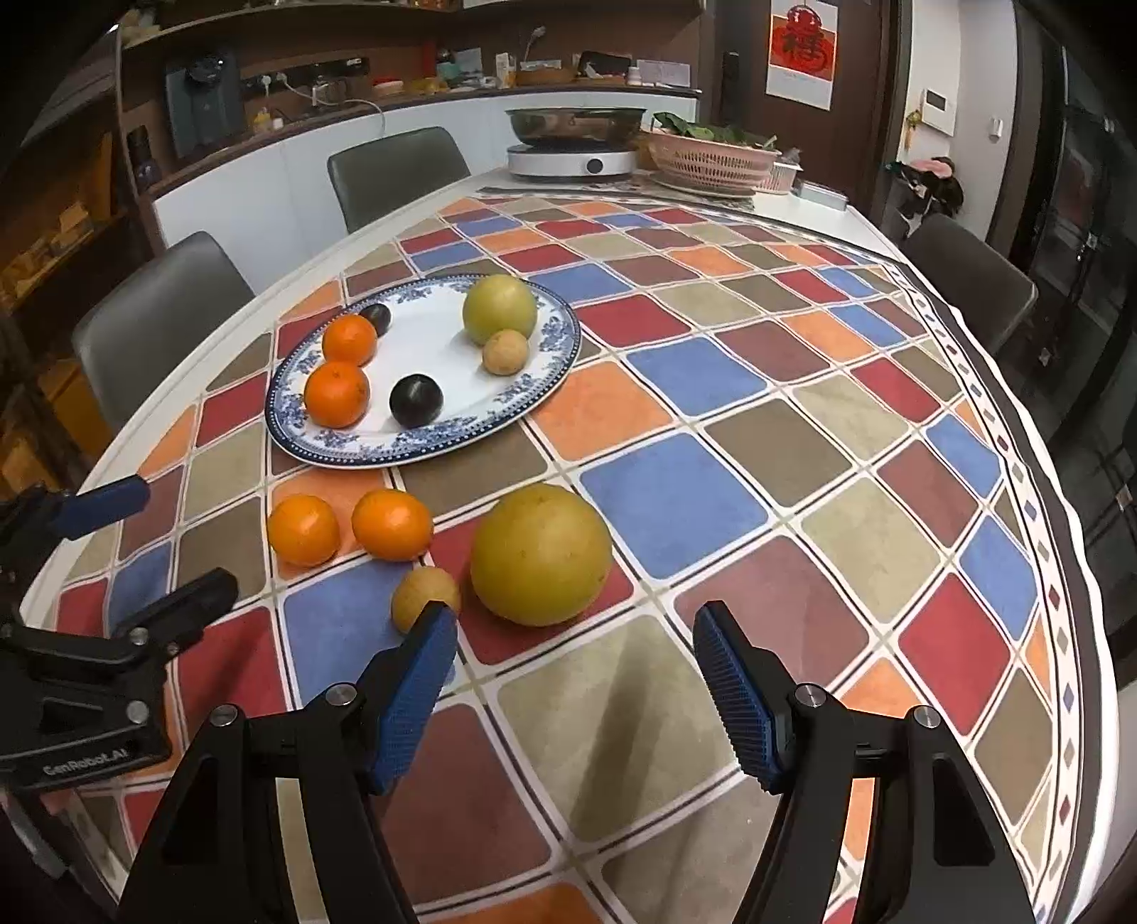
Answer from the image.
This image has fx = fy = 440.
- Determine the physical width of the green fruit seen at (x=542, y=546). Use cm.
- It's about 4.8 cm across.
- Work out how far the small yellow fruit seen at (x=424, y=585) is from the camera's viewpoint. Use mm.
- I'd estimate 150 mm.
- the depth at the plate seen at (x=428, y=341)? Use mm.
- Roughly 289 mm from the viewpoint.
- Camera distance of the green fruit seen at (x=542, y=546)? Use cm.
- It's 13.9 cm away.
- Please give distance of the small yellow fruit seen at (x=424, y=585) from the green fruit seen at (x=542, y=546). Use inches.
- Around 1.9 in, point to point.
